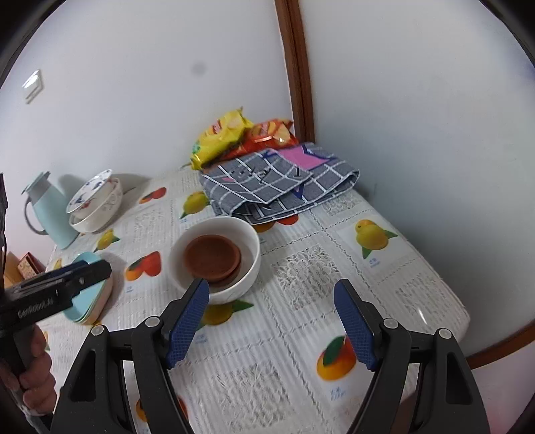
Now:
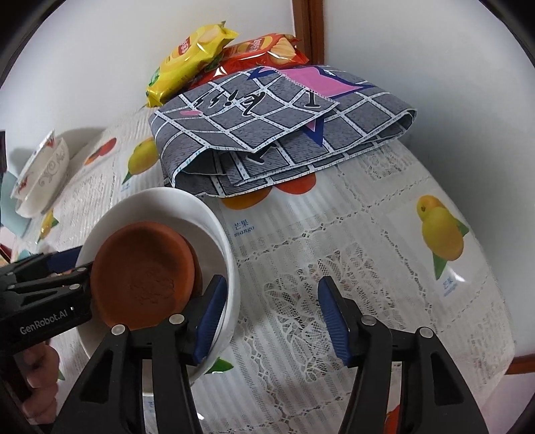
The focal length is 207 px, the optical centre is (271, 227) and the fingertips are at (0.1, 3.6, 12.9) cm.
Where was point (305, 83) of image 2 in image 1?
[294, 161]
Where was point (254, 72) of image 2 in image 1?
[265, 154]
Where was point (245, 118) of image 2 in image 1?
[260, 185]
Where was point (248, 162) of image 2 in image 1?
[263, 209]
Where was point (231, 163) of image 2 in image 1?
[254, 209]
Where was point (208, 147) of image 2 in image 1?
[246, 200]
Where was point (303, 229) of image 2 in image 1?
[290, 240]
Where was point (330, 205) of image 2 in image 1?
[305, 229]
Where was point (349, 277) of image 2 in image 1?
[312, 259]
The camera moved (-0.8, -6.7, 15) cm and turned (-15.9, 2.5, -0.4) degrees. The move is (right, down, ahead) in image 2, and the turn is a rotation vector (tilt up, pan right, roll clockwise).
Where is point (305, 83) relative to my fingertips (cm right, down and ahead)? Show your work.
Match in image 1: (294, 161)
Lens distortion: too large to triangulate
Depth: about 19.4 cm
Right of the camera: about 3.9 cm
Down from the camera: about -16.7 cm
From the fingertips = (right, down, depth) - fingertips = (3.9, -16.7, 19.4) - (0.1, 3.6, 12.9) = (3.8, -20.3, 6.5) cm
Is that point where the fingertips would close? no
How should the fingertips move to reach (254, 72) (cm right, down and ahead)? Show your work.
Match in image 1: (265, 154)
Lens distortion: too large to triangulate
Depth: about 19.8 cm
Right of the camera: about -2.0 cm
Down from the camera: about -18.9 cm
From the fingertips = (right, down, depth) - fingertips = (-2.0, -18.9, 19.8) - (0.1, 3.6, 12.9) = (-2.1, -22.5, 6.9) cm
Is that point where the fingertips would close? no
